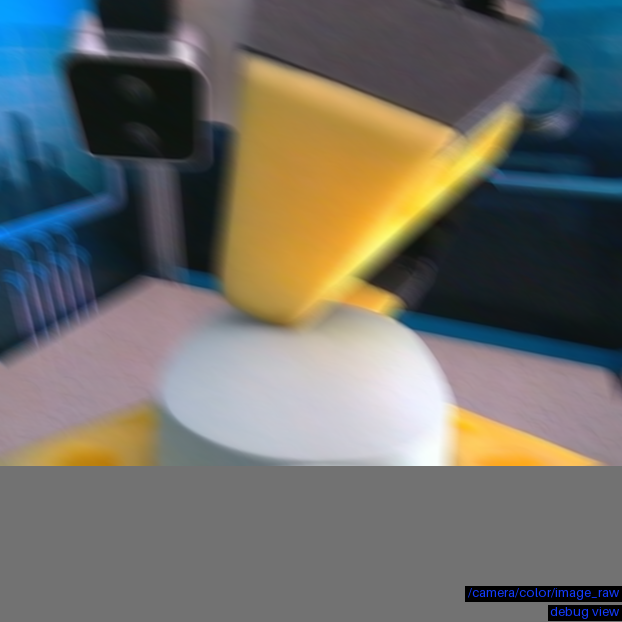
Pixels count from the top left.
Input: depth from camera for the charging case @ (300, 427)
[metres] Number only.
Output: 0.056
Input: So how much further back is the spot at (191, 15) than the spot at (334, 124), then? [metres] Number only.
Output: 0.077
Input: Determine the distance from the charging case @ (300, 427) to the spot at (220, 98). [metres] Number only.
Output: 0.124
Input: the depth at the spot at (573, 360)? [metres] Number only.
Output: 0.634
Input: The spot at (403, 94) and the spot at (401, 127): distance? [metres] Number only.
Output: 0.006
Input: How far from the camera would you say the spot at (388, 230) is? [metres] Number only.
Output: 0.077
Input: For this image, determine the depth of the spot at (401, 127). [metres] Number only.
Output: 0.068
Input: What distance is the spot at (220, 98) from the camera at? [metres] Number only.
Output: 0.158
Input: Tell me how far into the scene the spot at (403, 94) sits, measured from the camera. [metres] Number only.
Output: 0.071
